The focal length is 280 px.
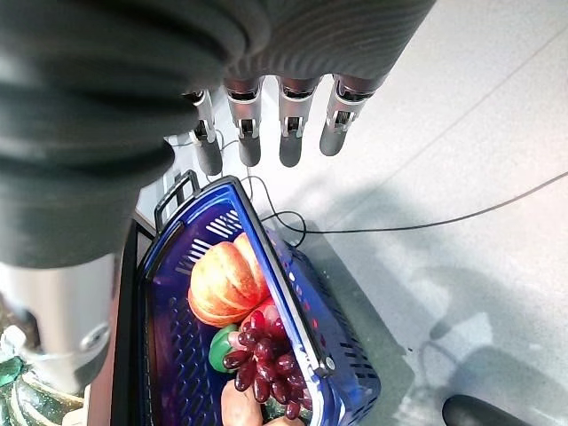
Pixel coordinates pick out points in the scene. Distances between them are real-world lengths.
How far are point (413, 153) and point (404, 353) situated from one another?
49.9 cm

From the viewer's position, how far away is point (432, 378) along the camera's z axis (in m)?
0.550

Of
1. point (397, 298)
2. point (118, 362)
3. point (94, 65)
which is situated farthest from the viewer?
point (397, 298)

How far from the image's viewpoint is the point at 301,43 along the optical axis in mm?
73

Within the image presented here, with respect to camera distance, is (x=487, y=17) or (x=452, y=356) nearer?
(x=452, y=356)

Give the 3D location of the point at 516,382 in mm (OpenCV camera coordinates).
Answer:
(420, 260, 477)

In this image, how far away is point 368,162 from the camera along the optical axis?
2.707 feet

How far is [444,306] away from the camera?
1.904 ft

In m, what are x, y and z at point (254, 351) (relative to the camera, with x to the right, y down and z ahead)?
(-0.019, 0.152, 0.352)

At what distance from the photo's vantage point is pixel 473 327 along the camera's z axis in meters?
0.540

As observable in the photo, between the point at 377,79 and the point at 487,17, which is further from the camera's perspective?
the point at 487,17

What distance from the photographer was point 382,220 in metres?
0.729

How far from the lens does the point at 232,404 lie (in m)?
0.488

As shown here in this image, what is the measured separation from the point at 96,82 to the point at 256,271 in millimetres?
499

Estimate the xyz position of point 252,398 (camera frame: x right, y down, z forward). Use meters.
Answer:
(-0.029, 0.290, 0.487)

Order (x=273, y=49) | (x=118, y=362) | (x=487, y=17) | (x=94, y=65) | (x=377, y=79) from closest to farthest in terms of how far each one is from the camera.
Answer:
1. (x=94, y=65)
2. (x=273, y=49)
3. (x=377, y=79)
4. (x=118, y=362)
5. (x=487, y=17)

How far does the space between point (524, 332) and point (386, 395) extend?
0.276 m

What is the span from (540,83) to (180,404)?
99.1 centimetres

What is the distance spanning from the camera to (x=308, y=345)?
0.956 ft

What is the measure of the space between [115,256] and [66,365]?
0.087ft

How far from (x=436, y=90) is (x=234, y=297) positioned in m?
0.778

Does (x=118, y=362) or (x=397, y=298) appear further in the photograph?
(x=397, y=298)

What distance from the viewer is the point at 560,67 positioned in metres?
0.618
